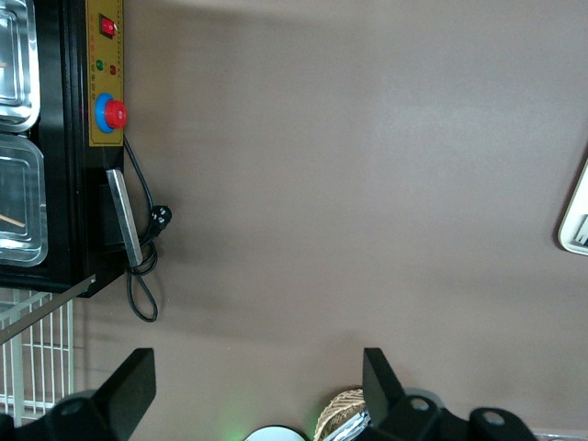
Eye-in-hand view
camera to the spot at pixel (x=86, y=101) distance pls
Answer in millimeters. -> 456 millimeters
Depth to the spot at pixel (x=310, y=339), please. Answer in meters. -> 0.657 meters
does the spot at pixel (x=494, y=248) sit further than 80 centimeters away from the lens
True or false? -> false
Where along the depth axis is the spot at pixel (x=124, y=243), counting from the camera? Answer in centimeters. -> 53.7 centimeters
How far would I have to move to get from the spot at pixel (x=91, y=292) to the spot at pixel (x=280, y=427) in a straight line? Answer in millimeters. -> 441 millimeters
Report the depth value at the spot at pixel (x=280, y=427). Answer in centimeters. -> 69.9 centimeters
